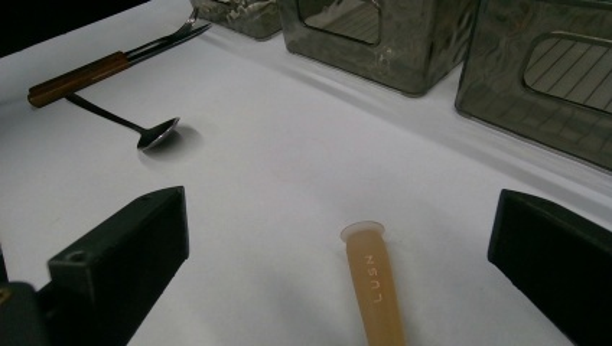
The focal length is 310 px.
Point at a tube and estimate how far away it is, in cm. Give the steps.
Pixel: (374, 289)
Opposite edges: (353, 289), (393, 281)
Size in pixels = √((393 - 353)² + (289 - 281)²) = 41 px
Actual size ≈ 1.7 cm
Depth = focal length × actual size / size in pixels = 310 × 1.7 / 41 = 12.9 cm
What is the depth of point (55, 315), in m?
0.054
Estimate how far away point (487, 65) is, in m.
0.174
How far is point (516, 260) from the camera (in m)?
0.078
